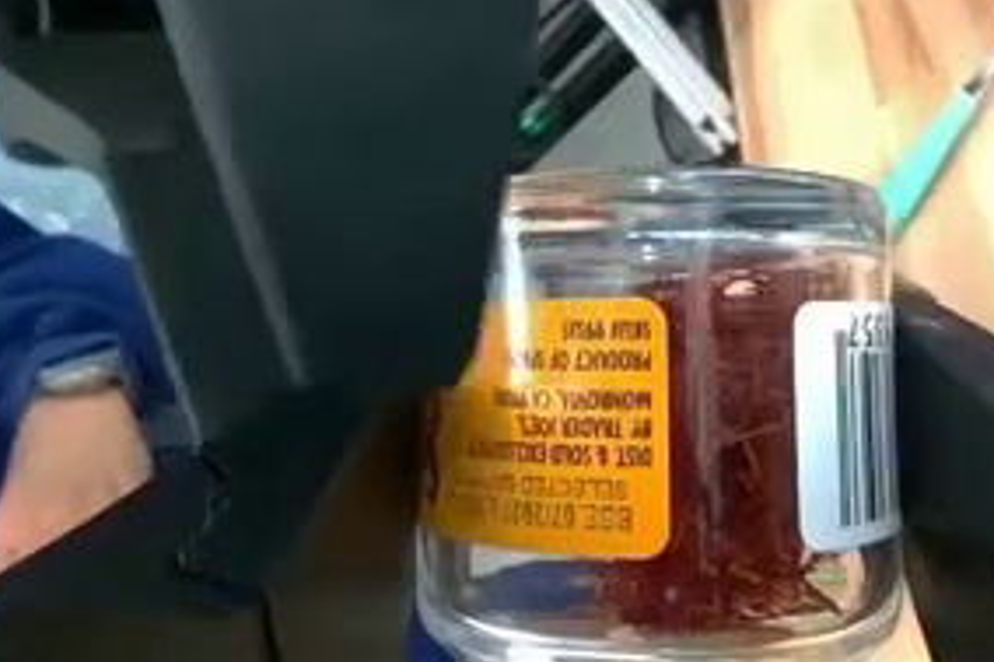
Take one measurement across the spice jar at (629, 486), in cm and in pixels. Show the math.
Real size ≈ 3.6 cm
Edge pixels: (425, 486), (894, 486)
Size in pixels = 894 - 425 = 469 px
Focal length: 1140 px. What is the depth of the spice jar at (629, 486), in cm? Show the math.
Distance from the camera = focal length × real size / size in pixels = 1140 × 3.6 / 469 = 8.8 cm
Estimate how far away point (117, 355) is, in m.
0.64
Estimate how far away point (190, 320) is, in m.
0.13
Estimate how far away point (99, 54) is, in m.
0.15
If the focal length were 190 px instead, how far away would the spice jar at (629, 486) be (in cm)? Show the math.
Distance from the camera = focal length × real size / size in pixels = 190 × 3.6 / 469 = 1.5 cm
